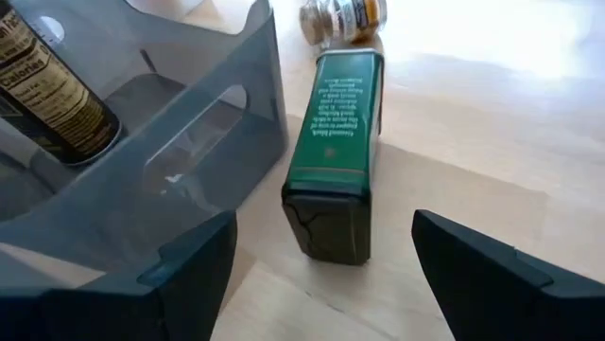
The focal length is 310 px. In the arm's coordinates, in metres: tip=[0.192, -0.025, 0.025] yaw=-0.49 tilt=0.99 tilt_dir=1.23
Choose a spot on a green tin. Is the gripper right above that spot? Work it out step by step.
Green tin: at (336, 165)
Spot straight below the gripper: (330, 222)
Error right in the picture ≈ 0.005 m
Error up in the picture ≈ 0.015 m
Picture right, in the arm's axes = (cos(yaw), sin(yaw)) = (cos(-0.49), sin(-0.49)) = (0.882, -0.471)
Picture up, in the arm's axes = (-sin(yaw), cos(yaw)) = (0.471, 0.882)
Move = error right · picture right + error up · picture up = 0.005 · (0.882, -0.471) + 0.015 · (0.471, 0.882) = (0.011, 0.011) m
Target = tip + move = (0.192, -0.025) + (0.011, 0.011) = (0.203, -0.014) m
Length of the move = √(0.011² + 0.011²) = 0.016 m
Lined up (within 0.02 m)? 0.016 < 0.02, so yes
